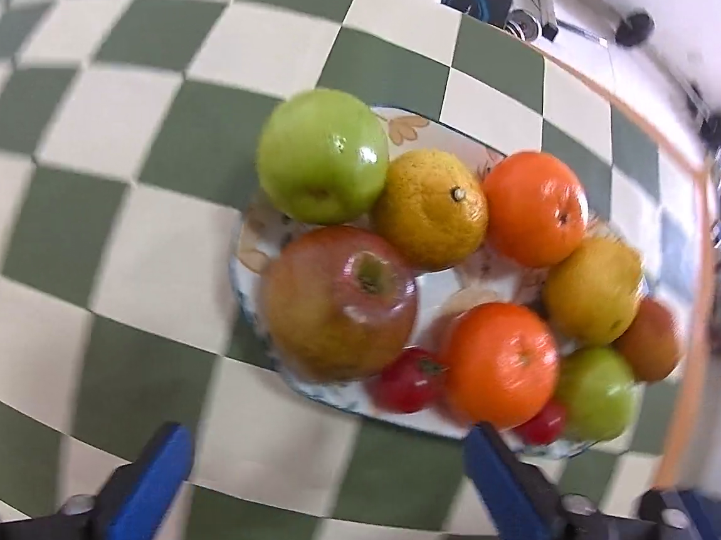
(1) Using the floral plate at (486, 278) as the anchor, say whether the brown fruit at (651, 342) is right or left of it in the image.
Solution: right
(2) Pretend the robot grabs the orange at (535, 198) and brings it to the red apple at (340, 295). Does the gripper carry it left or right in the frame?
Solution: left
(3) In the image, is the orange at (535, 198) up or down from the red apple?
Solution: up
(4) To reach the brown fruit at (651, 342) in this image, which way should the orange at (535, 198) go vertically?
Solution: down
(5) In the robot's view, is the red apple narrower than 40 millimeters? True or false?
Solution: false
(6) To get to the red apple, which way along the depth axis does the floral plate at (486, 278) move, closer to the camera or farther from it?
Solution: closer
